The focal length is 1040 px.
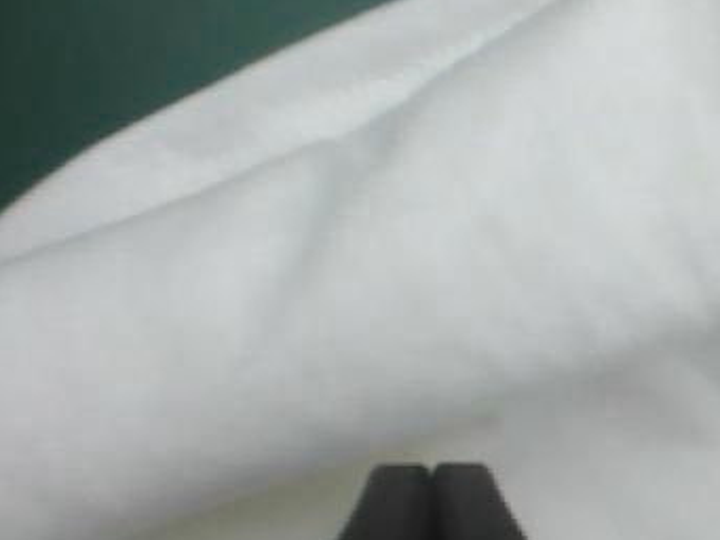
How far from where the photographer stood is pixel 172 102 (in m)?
0.171

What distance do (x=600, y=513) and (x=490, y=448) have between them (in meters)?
0.021

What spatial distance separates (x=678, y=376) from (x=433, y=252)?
5.5cm

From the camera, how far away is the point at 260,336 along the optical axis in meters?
0.141

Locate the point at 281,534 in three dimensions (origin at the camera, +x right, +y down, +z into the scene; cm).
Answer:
(-1.2, 4.3, 17.0)

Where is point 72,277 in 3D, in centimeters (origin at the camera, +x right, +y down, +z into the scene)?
(-4.0, 0.1, 15.0)

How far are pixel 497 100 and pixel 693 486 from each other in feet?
0.239

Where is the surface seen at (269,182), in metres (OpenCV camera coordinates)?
(-0.013, -0.013, 0.151)

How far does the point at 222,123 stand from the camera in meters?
0.169

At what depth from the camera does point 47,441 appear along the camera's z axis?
146 millimetres

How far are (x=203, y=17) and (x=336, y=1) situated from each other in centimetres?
2.2

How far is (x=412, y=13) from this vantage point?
0.167 m

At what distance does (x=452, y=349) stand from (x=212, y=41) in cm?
6.8

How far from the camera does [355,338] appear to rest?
13.9 cm

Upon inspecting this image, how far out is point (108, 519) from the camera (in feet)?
0.494

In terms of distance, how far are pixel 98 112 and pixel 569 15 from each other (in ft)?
0.251

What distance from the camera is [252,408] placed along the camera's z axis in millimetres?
142

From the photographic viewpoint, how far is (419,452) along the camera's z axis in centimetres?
16.7
